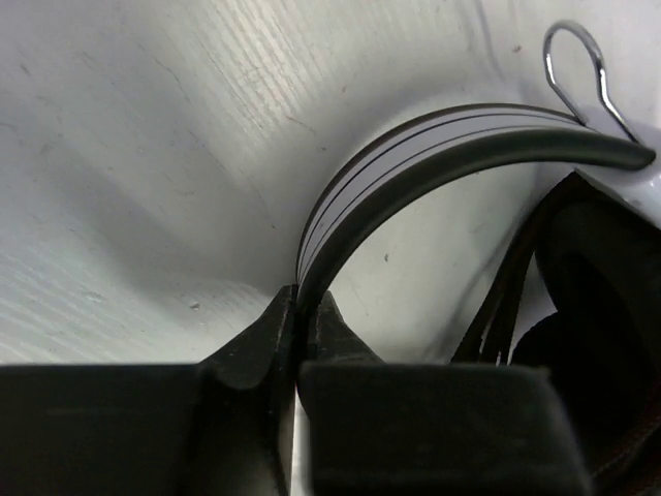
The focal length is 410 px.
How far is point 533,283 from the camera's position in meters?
0.200

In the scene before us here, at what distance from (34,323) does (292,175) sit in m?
0.092

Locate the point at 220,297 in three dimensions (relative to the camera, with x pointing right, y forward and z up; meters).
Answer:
(-0.036, 0.143, -0.016)

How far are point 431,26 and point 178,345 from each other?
135 mm

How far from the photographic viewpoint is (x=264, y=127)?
115 millimetres

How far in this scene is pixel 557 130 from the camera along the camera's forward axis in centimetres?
9.5

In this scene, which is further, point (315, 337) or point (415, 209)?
point (415, 209)

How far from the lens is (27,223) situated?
107 millimetres

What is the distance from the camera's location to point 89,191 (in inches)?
4.27

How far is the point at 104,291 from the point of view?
127 mm

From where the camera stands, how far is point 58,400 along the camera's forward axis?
0.033 m

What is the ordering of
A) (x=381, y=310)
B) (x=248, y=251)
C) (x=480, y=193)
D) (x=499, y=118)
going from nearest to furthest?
(x=499, y=118) → (x=248, y=251) → (x=480, y=193) → (x=381, y=310)

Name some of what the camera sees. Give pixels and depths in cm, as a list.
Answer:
- thin headband (413, 155): 11.0 cm

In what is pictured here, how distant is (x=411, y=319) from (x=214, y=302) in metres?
0.092

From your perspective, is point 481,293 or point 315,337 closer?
point 315,337

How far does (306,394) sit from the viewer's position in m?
0.034

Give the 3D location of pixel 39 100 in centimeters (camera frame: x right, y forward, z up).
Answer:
(-6.6, 9.3, 3.5)

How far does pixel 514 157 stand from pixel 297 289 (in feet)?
0.261
